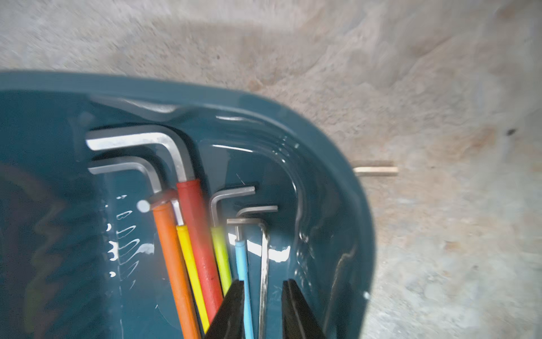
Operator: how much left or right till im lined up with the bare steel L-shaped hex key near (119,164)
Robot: left 86 millimetres
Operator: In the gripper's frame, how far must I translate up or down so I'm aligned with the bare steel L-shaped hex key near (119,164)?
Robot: up 44 millimetres
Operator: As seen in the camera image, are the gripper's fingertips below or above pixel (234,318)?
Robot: above
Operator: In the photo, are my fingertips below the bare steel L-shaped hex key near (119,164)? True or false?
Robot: true
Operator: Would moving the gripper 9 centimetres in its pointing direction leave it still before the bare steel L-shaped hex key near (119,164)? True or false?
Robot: false
